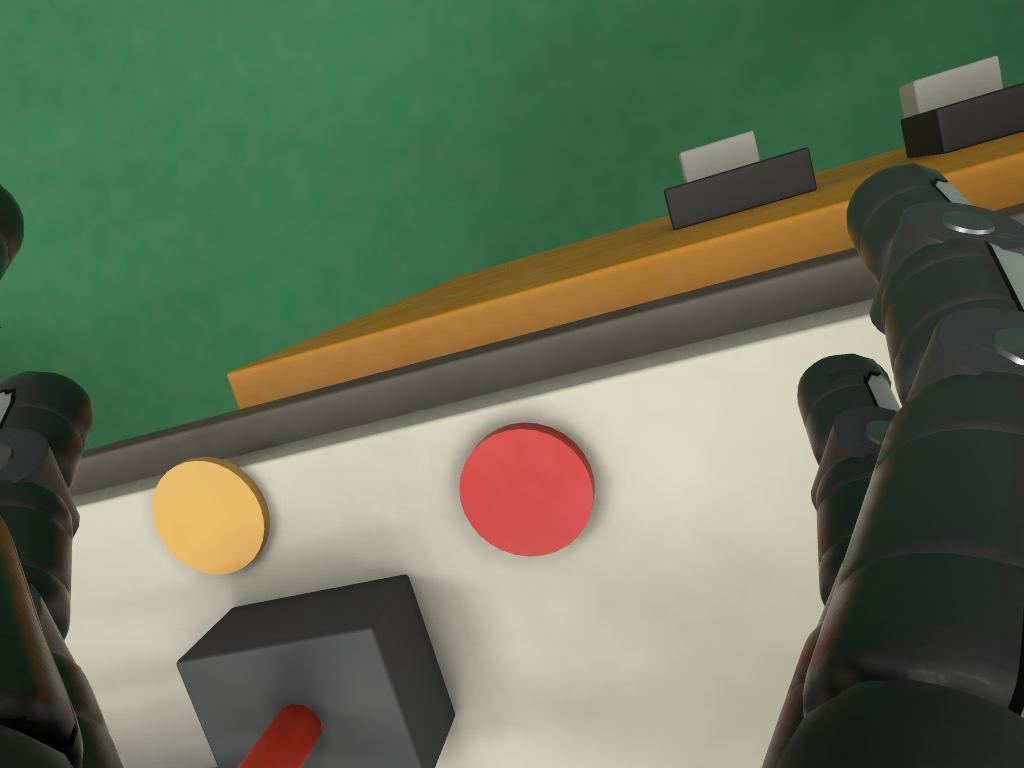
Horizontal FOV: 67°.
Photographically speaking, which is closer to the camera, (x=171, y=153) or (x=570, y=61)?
(x=570, y=61)

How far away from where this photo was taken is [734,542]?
0.338 m

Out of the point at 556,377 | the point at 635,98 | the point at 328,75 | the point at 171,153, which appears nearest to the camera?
the point at 556,377

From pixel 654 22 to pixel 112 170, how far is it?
88.9cm

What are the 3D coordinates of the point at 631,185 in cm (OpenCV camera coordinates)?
(17.4, -28.9, 111.9)

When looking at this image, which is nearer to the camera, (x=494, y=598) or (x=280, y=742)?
(x=280, y=742)

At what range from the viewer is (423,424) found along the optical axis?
0.352 meters

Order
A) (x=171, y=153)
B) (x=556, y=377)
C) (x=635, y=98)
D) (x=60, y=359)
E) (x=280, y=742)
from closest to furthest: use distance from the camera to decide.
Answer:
(x=280, y=742) → (x=556, y=377) → (x=635, y=98) → (x=171, y=153) → (x=60, y=359)

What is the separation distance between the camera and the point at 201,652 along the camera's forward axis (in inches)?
13.78

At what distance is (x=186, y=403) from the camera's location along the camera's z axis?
134.2cm

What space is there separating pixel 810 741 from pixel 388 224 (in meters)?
1.202

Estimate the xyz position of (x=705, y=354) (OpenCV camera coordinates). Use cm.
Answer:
(8.1, -1.2, 32.2)

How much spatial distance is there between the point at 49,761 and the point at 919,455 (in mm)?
68

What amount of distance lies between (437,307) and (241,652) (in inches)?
9.07

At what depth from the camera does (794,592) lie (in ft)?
1.109

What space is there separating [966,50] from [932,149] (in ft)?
2.058

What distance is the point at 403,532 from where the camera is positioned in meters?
0.367

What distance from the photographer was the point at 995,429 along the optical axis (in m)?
0.066

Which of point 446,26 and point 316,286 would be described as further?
point 316,286

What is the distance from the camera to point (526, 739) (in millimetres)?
382

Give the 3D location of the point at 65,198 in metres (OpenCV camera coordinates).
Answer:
(-0.750, -0.311, 1.291)

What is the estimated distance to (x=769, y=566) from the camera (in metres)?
0.337

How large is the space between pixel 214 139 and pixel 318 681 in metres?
1.094
